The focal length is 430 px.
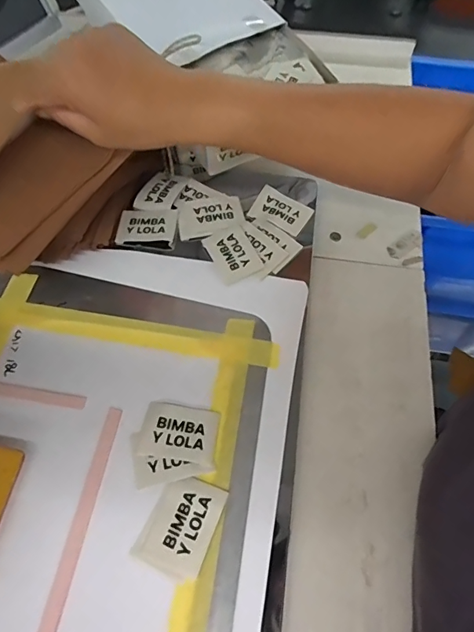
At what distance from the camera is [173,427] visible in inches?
13.23

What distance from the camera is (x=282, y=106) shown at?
322mm

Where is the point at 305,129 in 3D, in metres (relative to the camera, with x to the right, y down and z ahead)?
(0.052, -0.140, 0.325)

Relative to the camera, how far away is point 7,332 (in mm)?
382

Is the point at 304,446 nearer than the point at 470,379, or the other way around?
the point at 470,379

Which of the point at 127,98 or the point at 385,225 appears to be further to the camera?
the point at 385,225

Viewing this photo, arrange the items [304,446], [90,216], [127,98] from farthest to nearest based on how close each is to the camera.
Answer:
[90,216] → [304,446] → [127,98]

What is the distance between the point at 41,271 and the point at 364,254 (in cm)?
32.1

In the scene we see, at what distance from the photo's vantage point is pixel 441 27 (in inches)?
87.60

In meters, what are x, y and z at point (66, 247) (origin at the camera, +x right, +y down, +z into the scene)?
(-0.161, -0.065, 0.408)

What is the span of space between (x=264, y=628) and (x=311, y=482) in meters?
0.099

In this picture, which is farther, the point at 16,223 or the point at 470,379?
the point at 16,223

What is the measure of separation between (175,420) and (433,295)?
1.690ft

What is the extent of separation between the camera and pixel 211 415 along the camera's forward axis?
343mm

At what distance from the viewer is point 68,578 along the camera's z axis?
0.944 feet

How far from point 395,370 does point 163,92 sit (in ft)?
0.964

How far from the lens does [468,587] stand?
0.205 m

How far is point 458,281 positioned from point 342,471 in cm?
47.2

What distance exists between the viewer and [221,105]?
318 mm

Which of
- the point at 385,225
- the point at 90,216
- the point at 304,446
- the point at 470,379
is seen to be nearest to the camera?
the point at 470,379

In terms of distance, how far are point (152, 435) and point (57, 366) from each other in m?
0.106

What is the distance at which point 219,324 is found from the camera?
1.263 feet

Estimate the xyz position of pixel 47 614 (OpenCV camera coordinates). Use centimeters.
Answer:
(-12.0, 18.9, 27.3)
